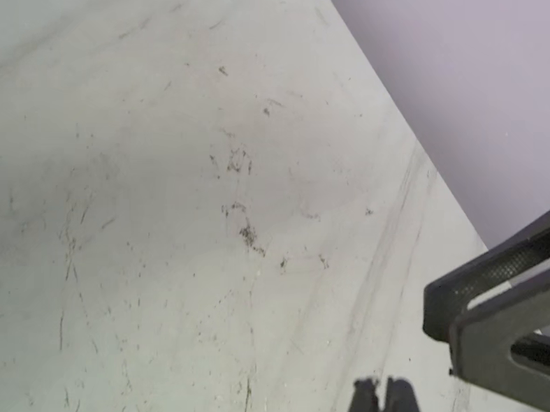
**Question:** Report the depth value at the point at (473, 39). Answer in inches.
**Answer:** 24.4 inches

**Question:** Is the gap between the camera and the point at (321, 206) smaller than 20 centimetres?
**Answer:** no

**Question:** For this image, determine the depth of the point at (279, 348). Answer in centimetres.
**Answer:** 37.1 centimetres

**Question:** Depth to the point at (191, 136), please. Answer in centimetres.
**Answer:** 41.9 centimetres

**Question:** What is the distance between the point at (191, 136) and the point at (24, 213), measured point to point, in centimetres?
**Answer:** 13.5 centimetres

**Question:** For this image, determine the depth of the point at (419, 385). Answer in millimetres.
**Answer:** 428 millimetres

